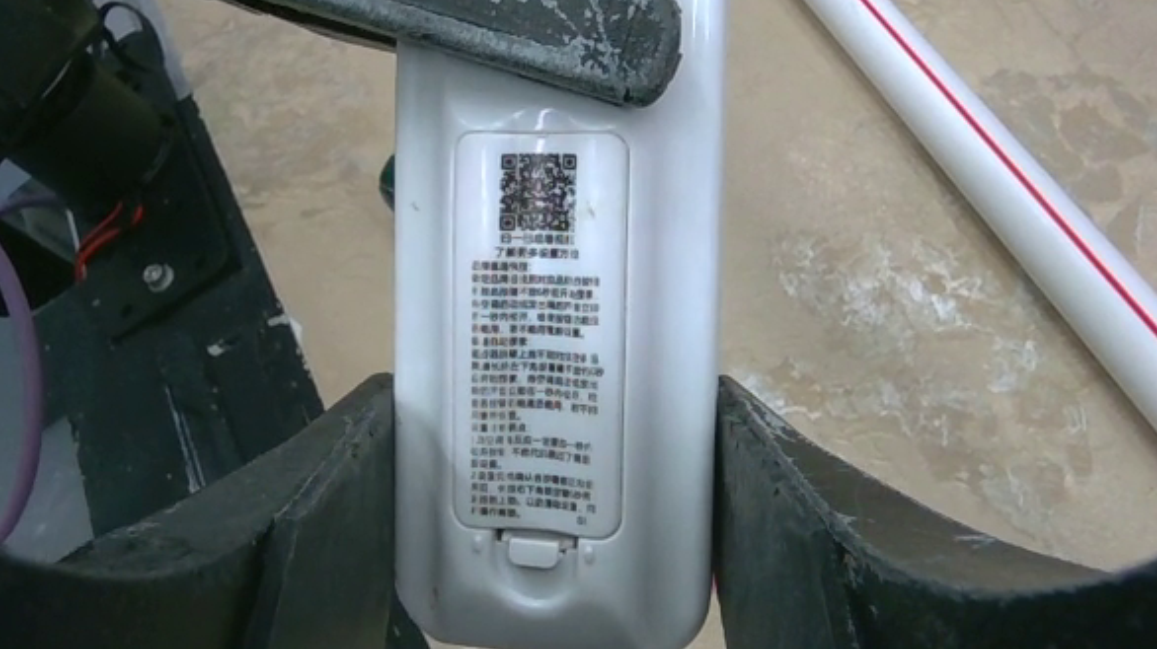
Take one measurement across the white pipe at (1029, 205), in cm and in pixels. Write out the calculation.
Physical size ≈ 2.4 cm
Endpoints: (997, 235), (1055, 182)
Apparent size = √((1055 - 997)² + (235 - 182)²) = 79 px
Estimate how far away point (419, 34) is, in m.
0.111
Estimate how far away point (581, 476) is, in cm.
11.7
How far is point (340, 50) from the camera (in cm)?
44.5
